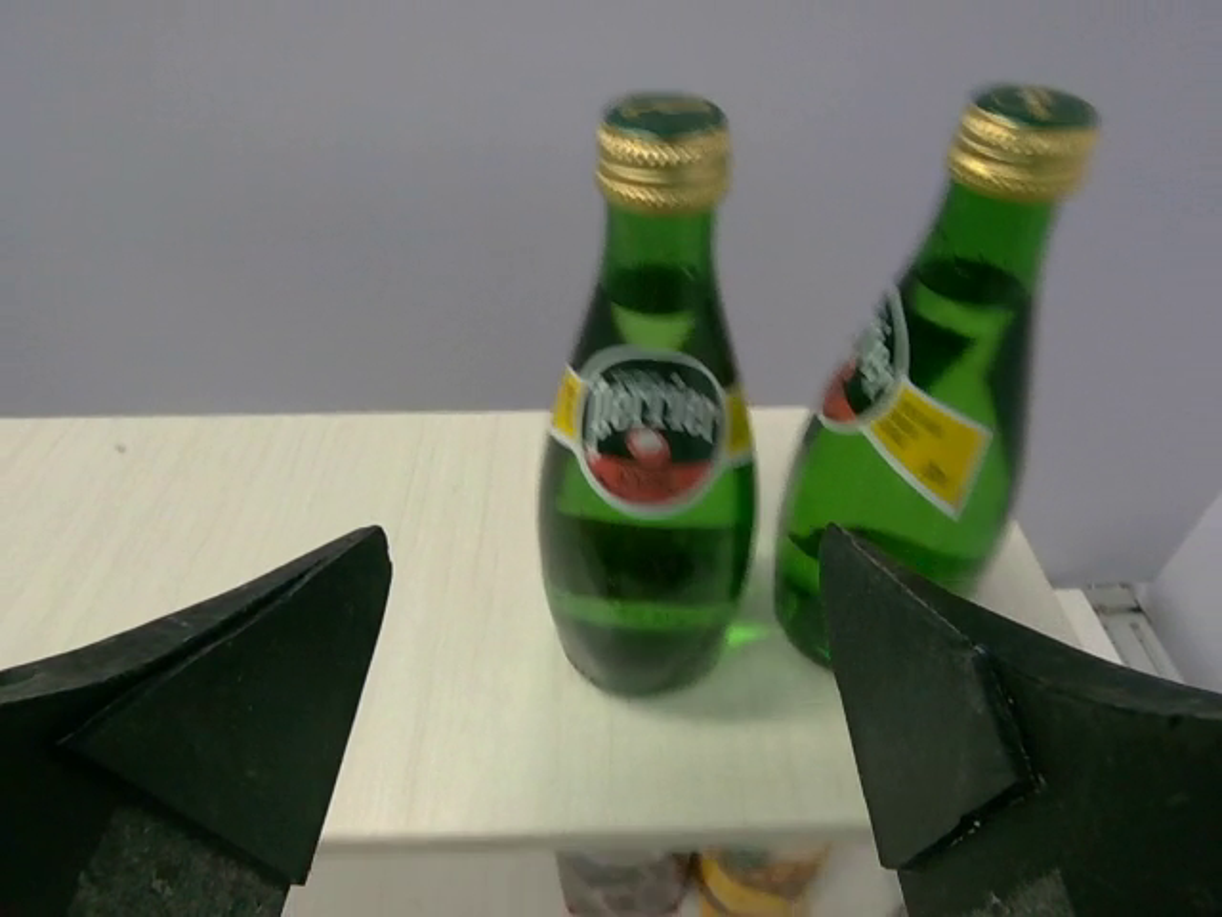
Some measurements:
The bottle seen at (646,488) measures 4.6 cm across.
